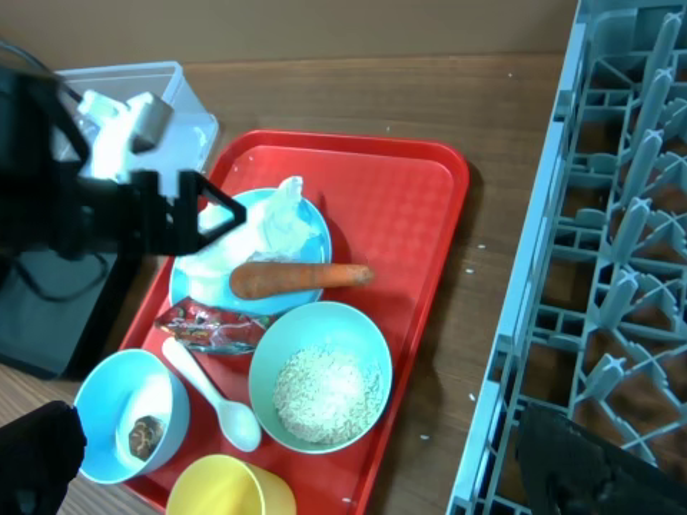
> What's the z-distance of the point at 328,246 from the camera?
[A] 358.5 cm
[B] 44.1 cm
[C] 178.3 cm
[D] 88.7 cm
B
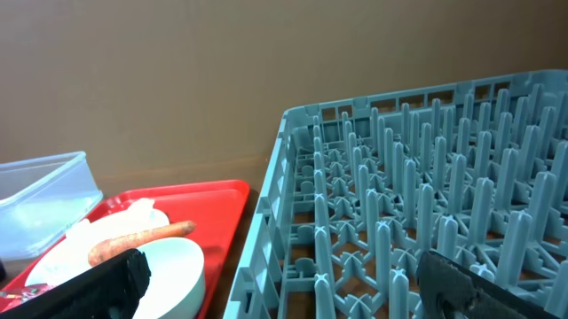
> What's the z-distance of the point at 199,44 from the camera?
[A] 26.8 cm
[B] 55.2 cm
B
